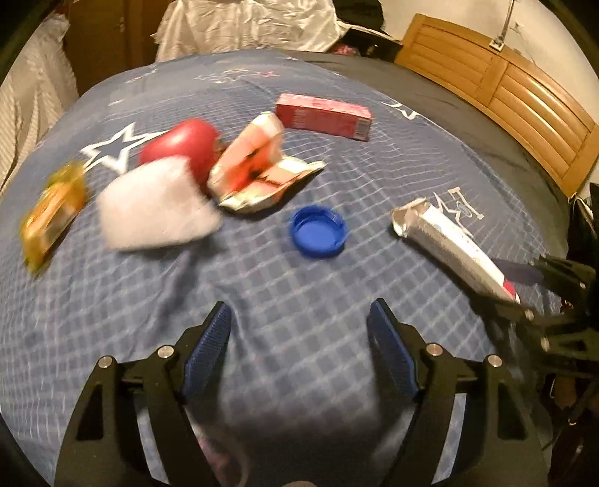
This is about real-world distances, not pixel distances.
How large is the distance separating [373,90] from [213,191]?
561 millimetres

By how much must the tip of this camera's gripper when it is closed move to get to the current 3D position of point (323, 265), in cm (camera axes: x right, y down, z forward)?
(1.3, -2.5, 1.0)

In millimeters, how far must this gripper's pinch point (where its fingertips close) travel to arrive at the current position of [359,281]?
39

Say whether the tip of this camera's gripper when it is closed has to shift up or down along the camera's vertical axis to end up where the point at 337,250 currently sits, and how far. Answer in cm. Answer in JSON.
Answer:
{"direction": "up", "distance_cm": 3.4}

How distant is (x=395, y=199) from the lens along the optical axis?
0.200m

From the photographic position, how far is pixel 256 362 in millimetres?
99

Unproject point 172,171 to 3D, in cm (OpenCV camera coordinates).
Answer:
(-7.0, -4.2, 10.5)

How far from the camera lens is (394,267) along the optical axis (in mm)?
147

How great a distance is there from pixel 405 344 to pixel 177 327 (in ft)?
0.350

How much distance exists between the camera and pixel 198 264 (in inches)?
4.97

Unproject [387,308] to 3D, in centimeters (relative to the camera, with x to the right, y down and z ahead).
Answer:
(4.1, 2.8, 10.2)

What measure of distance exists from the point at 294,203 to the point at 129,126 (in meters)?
0.298

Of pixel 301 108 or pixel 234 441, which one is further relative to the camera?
pixel 301 108

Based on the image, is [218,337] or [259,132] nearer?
[218,337]

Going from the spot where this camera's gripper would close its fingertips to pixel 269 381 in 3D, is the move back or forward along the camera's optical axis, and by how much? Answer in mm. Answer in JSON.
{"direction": "back", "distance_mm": 36}

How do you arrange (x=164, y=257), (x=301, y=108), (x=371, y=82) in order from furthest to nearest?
(x=371, y=82) > (x=301, y=108) > (x=164, y=257)

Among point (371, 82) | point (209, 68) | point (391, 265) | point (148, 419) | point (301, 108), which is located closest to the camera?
point (148, 419)

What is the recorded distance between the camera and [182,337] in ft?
0.260

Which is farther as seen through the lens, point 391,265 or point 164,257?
point 391,265

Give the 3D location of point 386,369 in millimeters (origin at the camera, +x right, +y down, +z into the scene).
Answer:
(45, 63, 105)

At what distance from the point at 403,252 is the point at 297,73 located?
0.573m

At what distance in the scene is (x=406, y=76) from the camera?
0.838 metres

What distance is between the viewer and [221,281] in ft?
0.404

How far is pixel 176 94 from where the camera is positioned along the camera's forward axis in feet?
1.050

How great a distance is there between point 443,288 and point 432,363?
9.5 centimetres

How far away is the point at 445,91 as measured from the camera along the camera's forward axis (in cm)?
87.5

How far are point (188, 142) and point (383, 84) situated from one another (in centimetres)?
74.0
